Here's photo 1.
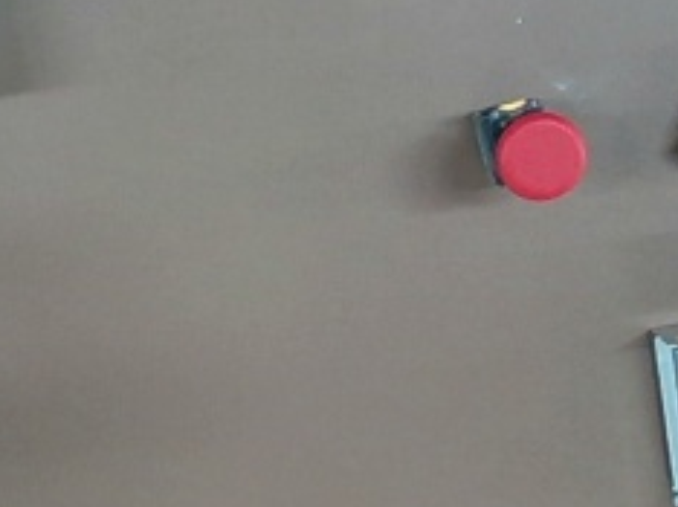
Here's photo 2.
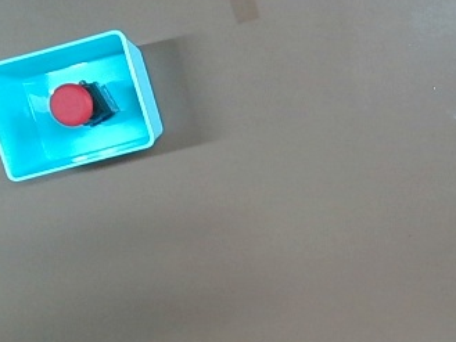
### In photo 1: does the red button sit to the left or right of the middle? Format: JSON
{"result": "right"}

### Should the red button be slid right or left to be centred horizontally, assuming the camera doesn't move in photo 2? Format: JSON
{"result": "right"}

